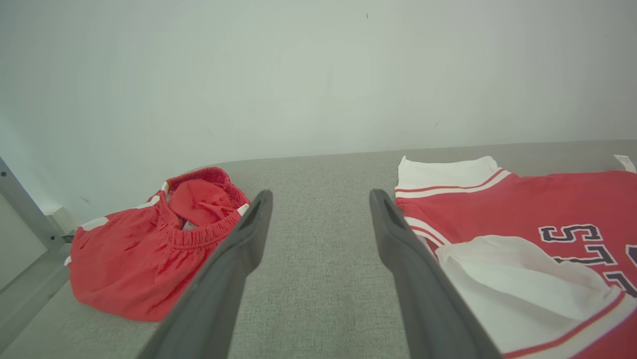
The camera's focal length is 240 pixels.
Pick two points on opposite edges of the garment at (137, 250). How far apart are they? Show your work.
True size ≈ 20.0 cm
Edge pixels: (94, 307), (201, 169)
Size in the image = √((201 − 94)² + (307 − 169)²) = 175 px
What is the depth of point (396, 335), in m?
0.186
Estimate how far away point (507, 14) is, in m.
0.493
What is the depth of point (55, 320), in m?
0.222
